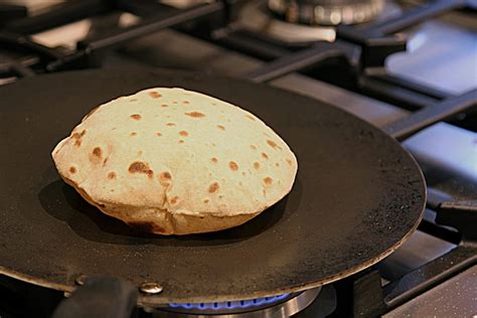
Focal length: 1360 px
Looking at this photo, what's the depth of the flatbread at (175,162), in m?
It's 0.857 metres away.
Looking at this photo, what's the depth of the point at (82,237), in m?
It's 0.839 metres away.
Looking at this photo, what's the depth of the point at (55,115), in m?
It's 0.989 metres away.
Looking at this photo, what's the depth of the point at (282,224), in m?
It's 0.875 metres away.
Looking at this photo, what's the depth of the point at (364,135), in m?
It's 0.999 metres away.
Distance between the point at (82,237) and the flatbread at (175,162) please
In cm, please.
Estimated: 7.6 centimetres.
